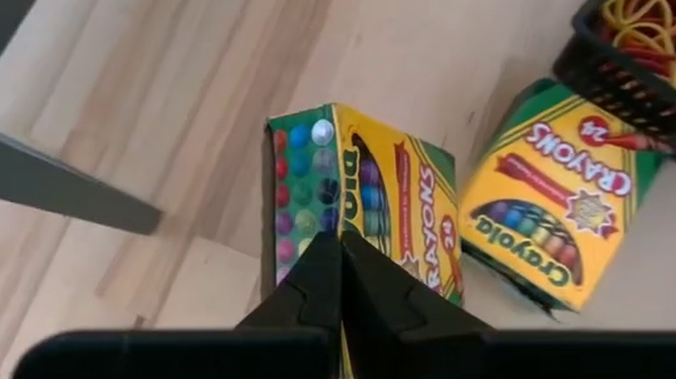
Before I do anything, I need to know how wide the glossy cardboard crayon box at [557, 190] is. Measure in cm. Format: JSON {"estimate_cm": 8}
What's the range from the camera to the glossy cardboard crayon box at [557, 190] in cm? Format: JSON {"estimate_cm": 20}
